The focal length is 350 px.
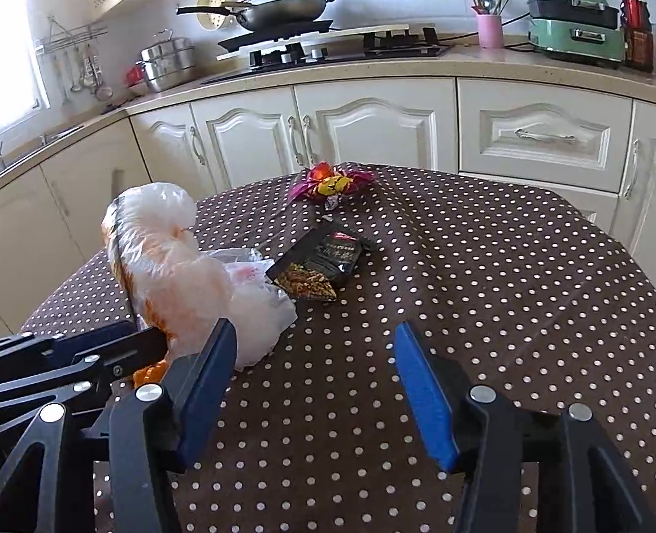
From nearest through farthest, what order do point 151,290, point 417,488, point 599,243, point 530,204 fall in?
point 417,488 → point 151,290 → point 599,243 → point 530,204

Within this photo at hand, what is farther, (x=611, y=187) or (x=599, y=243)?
(x=611, y=187)

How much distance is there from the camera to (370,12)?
40.64 inches

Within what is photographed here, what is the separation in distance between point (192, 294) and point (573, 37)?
0.875m

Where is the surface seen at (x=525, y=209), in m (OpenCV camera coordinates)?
(0.178, -0.048, 0.276)

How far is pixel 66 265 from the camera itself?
3.416 ft

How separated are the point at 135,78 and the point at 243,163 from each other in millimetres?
1124

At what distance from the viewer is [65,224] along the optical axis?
3.313ft

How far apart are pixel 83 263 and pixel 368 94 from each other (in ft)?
3.842

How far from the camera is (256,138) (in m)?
0.956

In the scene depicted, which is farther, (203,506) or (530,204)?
(530,204)

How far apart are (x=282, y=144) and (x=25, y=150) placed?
1.375m

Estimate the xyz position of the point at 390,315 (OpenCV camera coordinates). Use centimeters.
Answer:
(3.9, 3.1, 21.3)

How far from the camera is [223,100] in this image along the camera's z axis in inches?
36.08

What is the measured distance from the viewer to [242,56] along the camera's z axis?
1363 mm

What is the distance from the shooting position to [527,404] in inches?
5.87

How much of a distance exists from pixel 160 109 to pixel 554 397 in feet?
4.290

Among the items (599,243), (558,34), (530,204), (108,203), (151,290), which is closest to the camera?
(151,290)

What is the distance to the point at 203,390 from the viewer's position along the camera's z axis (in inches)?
3.25

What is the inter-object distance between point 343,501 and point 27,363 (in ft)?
0.549

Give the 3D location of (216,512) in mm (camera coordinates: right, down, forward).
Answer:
(-51, 118, 130)

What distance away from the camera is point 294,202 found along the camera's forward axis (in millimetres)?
352

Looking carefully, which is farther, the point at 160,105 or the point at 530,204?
the point at 160,105
